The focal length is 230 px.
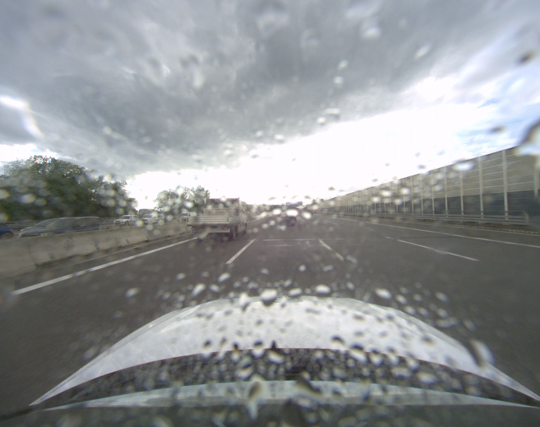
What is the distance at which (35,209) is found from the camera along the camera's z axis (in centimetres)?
6266

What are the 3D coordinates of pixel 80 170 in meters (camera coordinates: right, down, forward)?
(-54.16, -12.18, 68.11)

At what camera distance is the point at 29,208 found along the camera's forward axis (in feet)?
200

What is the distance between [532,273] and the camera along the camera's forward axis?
192 inches

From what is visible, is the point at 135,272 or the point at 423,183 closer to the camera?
the point at 135,272

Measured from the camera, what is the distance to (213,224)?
9477mm

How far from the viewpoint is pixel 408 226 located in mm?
17906

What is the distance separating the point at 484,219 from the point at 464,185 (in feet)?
15.5

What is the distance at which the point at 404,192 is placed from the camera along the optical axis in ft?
97.2

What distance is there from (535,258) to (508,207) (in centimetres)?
1333

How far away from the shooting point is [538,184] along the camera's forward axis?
44.4 ft

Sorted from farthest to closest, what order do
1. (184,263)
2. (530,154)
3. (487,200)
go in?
(487,200) > (530,154) > (184,263)

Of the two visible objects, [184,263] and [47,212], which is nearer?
[184,263]

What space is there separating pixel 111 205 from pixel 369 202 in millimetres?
76671

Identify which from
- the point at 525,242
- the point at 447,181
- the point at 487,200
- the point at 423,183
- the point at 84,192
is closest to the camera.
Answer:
the point at 525,242

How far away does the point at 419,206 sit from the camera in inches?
1045

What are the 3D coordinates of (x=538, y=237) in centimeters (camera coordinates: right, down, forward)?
(1244, 112, 1007)

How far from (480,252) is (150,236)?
46.6 feet

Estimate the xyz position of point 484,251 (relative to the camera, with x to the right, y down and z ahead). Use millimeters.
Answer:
(7219, 1265, 7412)

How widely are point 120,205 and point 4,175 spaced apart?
1021 inches

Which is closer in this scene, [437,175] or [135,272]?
[135,272]

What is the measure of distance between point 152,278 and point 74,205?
255 ft

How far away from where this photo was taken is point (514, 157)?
49.1ft
